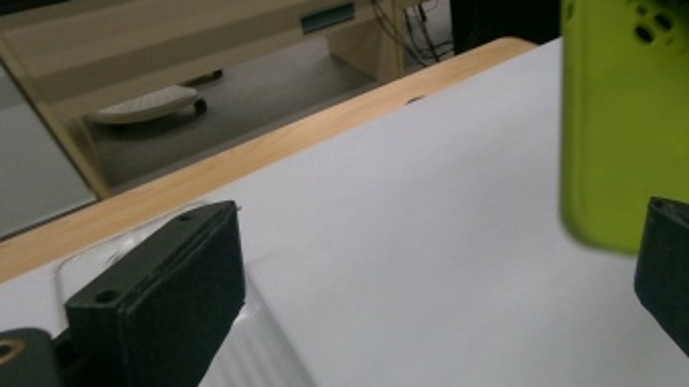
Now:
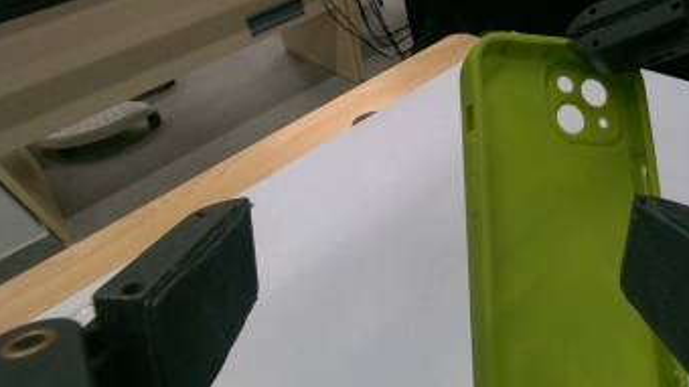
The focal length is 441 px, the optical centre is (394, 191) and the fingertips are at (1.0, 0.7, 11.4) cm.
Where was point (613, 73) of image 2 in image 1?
[680, 5]
